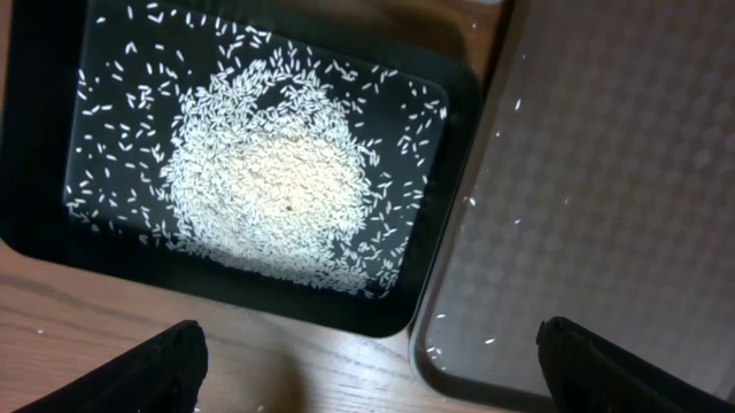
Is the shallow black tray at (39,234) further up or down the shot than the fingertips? up
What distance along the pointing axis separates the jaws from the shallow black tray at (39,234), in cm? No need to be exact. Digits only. 15
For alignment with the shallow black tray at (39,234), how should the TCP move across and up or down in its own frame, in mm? 224 to the left / 55 down
